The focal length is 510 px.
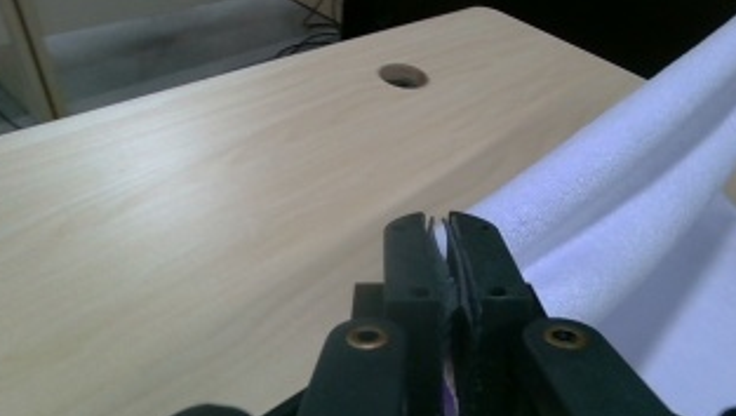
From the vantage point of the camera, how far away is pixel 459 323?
85 mm

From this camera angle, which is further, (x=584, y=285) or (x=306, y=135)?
(x=306, y=135)

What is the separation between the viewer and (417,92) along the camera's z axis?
472mm

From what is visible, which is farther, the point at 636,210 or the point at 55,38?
the point at 55,38

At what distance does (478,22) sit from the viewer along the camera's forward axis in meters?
0.62

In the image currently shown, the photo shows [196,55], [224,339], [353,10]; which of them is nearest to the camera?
[224,339]

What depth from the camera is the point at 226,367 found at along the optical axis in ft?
0.81

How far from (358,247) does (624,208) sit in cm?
16.8

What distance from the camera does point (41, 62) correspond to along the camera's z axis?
1.29 metres

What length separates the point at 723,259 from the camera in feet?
1.12

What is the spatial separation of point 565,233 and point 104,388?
209mm

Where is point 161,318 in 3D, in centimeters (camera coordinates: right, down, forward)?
(-10.5, 5.7, 26.1)

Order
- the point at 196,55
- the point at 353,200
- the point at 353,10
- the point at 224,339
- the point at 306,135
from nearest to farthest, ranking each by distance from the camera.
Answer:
the point at 224,339 < the point at 353,200 < the point at 306,135 < the point at 353,10 < the point at 196,55

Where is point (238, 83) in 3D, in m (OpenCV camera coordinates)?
(-0.110, -0.106, 0.441)

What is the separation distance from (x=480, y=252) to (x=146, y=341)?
21.3 cm

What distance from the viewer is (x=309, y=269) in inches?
11.72

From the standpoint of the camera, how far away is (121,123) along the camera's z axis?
37.9 cm

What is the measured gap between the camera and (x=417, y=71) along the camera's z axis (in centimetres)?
50.2

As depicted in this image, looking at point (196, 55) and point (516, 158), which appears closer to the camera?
point (516, 158)

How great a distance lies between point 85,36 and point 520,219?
1.96 metres

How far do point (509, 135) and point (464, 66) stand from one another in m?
0.12

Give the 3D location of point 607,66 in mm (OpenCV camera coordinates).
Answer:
(278, -163, 582)

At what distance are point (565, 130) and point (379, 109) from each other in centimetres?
17.2
